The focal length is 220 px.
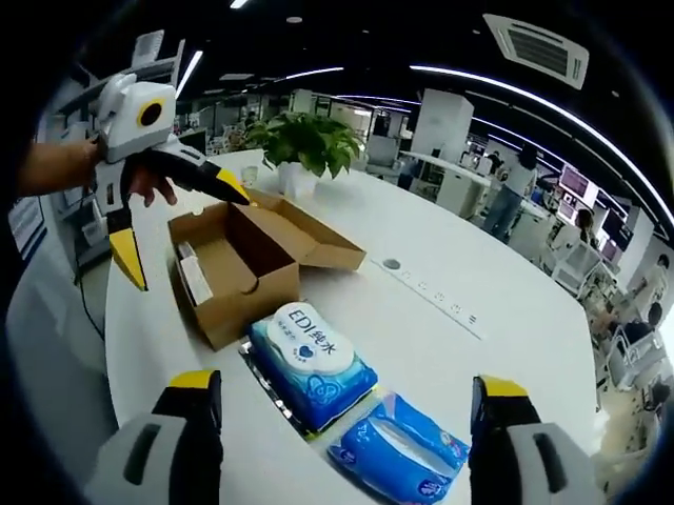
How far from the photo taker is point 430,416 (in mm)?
233

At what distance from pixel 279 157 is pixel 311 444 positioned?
0.633m

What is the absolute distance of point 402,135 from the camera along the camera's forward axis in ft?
16.409

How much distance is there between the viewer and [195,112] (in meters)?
3.628

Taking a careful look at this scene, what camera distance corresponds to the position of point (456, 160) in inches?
169.94

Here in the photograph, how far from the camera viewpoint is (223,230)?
0.466 meters

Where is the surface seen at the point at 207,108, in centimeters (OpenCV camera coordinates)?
(-368.9, -436.3, 380.6)

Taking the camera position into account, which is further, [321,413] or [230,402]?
[230,402]

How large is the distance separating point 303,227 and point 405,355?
1.168ft

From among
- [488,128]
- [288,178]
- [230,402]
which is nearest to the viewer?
[230,402]

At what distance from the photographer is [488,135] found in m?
4.446

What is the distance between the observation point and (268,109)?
15.864ft

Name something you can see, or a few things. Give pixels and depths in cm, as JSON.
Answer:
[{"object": "blue-and-white wet wipes pack", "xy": [313, 363], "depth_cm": 20.8}, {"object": "open brown cardboard shoe box", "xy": [248, 263], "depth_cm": 41.2}, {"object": "blue soft tissue pack", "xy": [403, 452], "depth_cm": 15.2}, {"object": "round white table", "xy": [495, 347], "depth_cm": 33.3}, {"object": "green potted plant", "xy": [306, 147], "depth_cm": 59.0}]

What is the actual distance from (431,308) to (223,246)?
456 mm

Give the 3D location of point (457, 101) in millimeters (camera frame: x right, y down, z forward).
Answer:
(2583, -3998, 3537)

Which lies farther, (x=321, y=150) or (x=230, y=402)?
(x=321, y=150)

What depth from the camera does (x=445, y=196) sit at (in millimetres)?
2783

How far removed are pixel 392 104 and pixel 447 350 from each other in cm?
662.6
